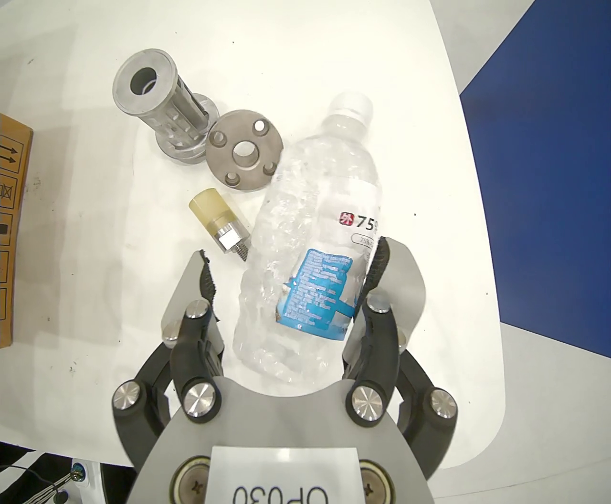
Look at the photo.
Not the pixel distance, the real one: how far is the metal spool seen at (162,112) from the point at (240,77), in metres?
0.095 metres
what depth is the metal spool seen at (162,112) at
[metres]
0.142 metres
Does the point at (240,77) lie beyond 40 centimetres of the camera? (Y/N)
N
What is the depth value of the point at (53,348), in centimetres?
21.3 centimetres
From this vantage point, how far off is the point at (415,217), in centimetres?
17.5 centimetres
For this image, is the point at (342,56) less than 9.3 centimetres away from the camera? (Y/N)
N
